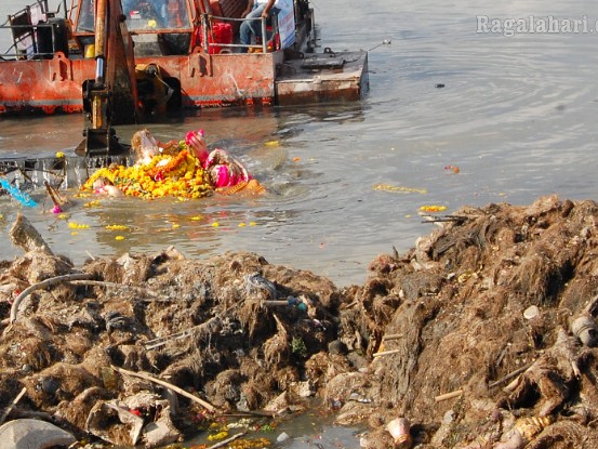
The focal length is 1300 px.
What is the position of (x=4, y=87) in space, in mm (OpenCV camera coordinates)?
(-3578, -1669, 15589)

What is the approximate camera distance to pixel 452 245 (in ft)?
29.0

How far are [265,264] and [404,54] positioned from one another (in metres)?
10.2

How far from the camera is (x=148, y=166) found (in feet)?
41.9

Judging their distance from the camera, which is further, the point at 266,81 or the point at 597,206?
the point at 266,81

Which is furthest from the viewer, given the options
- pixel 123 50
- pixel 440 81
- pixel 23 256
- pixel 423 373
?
pixel 440 81

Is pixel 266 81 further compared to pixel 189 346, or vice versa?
pixel 266 81

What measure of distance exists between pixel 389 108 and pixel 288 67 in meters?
1.53

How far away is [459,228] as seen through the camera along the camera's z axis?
29.3 ft

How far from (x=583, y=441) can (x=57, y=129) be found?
9.44 m

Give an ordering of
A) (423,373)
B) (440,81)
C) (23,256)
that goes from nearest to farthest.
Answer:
1. (423,373)
2. (23,256)
3. (440,81)

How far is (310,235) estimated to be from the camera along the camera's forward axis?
37.3ft

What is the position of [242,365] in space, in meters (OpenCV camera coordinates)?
(-0.36, 0.90, 8.38)

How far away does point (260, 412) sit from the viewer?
8.11m

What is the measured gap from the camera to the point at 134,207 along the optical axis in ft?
40.9

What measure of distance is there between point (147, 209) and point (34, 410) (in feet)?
15.6

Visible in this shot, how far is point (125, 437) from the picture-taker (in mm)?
7726

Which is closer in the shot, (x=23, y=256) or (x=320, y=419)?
(x=320, y=419)

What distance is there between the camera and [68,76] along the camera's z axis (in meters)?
15.5

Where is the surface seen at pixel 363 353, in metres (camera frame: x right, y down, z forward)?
(0.42, 0.84, 8.65)

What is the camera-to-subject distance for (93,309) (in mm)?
8879

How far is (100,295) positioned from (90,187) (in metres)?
3.94

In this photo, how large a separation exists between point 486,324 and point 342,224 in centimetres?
391
